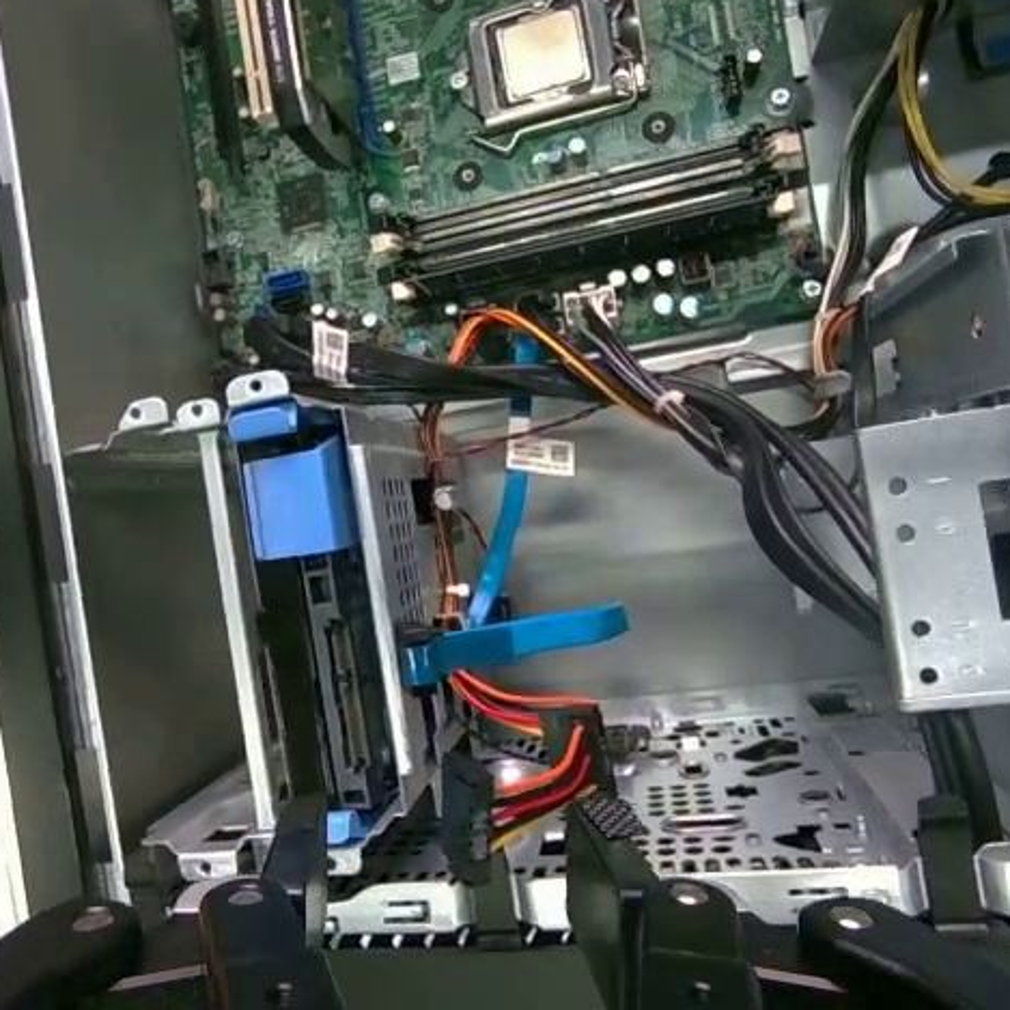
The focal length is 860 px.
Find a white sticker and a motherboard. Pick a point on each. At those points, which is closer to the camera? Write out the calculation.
White sticker: at (330, 341), depth ≈ 28.8 cm
Motherboard: at (431, 147), depth ≈ 35.1 cm
Compare the depths: 28.8 < 35.1
Answer: white sticker
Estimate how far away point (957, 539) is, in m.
0.175
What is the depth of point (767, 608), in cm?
33.8
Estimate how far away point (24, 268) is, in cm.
23.1
